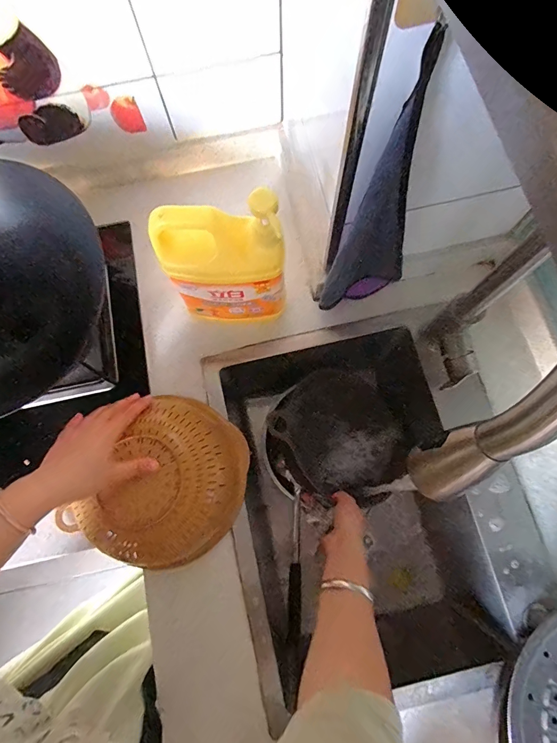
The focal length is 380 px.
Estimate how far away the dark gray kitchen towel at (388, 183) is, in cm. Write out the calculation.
Edges: (447, 24), (325, 310)
True size ≈ 32.6 cm
Size in the image = √((447 - 325)² + (310 - 24)²) = 311 px
Depth = focal length × true size / size in the image = 380 × 32.6 / 311 = 39.8 cm
